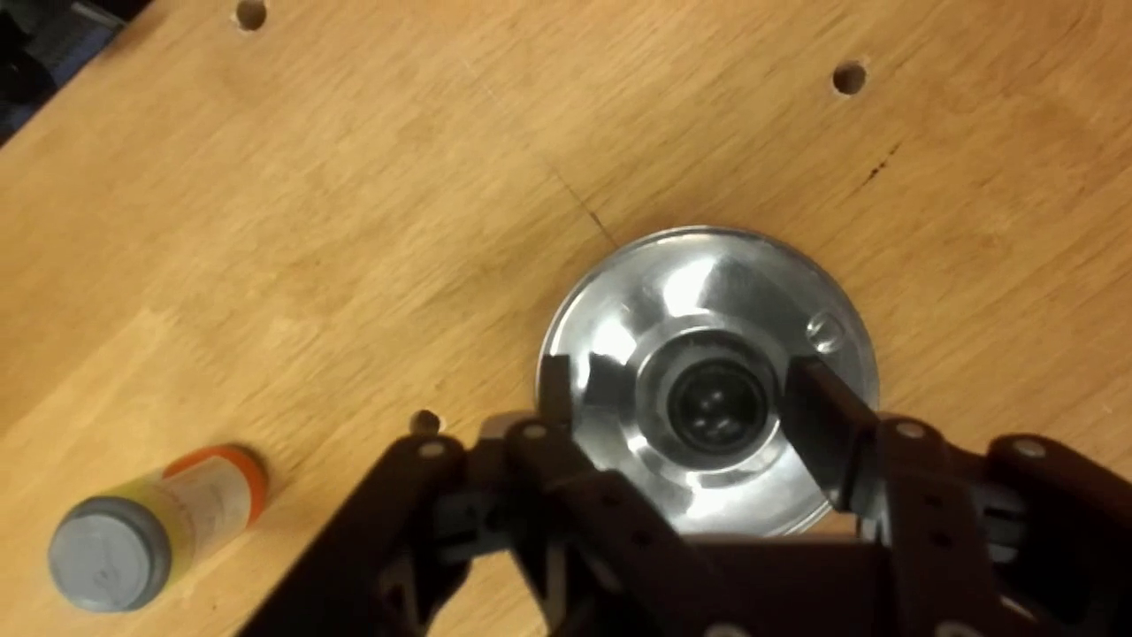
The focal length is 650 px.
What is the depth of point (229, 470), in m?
0.19
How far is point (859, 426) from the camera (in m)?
0.13
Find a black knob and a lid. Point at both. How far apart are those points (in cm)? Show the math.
Black knob: pixel (719, 405), depth: about 17.3 cm
Lid: pixel (699, 279), depth: about 17.9 cm
Difference across the image: about 3.4 cm
Depth difference = 17.9 - 17.3 = 0.6 cm
Total distance = sqrt(difference across the image^2 + depth difference^2) = sqrt(3.4^2 + 0.6^2) = 3.5 cm
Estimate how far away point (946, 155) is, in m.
0.18
